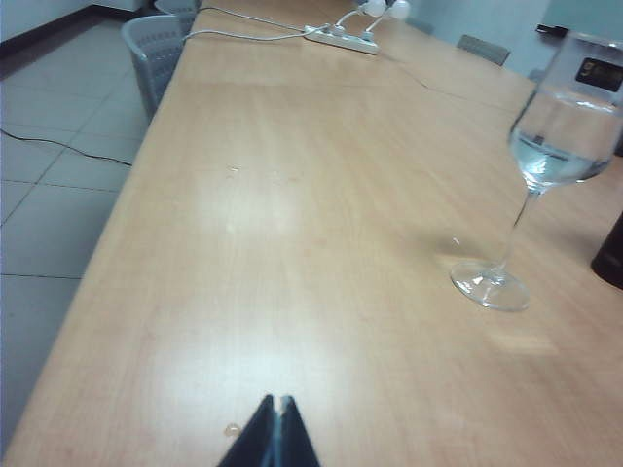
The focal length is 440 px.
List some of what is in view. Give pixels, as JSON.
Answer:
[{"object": "black thermos cup", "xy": [611, 254]}, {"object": "stemmed glass", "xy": [546, 164]}]

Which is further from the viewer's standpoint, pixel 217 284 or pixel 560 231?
pixel 560 231

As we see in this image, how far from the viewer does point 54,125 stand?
99.13 inches

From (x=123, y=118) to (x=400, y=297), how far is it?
288.8 cm

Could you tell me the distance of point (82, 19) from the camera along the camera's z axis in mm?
4718

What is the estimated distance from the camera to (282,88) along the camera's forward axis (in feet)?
3.111

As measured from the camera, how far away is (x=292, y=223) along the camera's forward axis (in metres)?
0.457

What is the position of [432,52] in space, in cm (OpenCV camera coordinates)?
(56.1, -90.8, 220.5)

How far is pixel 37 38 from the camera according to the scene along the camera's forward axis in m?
3.675

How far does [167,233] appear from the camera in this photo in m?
0.393

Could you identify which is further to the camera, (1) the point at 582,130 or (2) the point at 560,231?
(2) the point at 560,231

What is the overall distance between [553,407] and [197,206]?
34.9 centimetres

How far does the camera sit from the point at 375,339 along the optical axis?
330 millimetres

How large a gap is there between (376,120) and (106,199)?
1.545m

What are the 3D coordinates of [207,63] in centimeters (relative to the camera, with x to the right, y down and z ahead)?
(-25.1, -38.4, 99.7)

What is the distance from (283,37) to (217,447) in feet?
5.087

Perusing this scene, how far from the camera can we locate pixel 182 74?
876 millimetres

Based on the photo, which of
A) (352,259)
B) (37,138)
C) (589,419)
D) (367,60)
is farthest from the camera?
(37,138)
